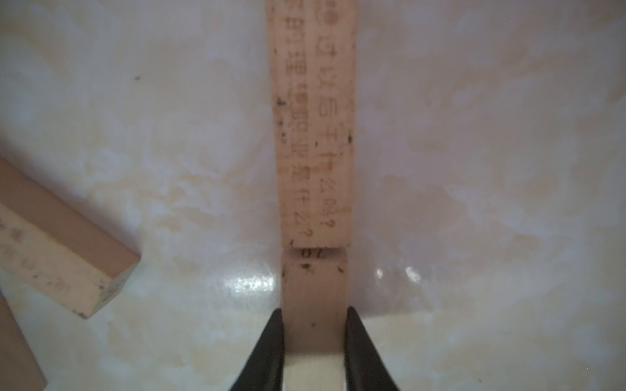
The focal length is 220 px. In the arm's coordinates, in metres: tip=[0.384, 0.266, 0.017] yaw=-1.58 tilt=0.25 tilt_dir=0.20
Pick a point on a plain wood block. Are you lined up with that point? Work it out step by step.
Plain wood block: at (57, 251)
Spot straight below the gripper: (311, 320)
Error right in the picture ≈ -0.093 m
Error up in the picture ≈ 0.033 m
Picture right, in the arm's axes = (cos(yaw), sin(yaw)) = (cos(-1.58), sin(-1.58)) = (-0.009, -1.000)
Picture up, in the arm's axes = (-sin(yaw), cos(yaw)) = (1.000, -0.009)
Move = error right × picture right + error up × picture up = -0.093 × (-0.009, -1.000) + 0.033 × (1.000, -0.009) = (0.034, 0.093) m
Goal = tip + move = (0.384, 0.266) + (0.034, 0.093) = (0.418, 0.359) m
Length of the move = √(0.034² + 0.093²) = 0.099 m
Lined up (within 0.02 m)? 0.099 ≥ 0.02, so no
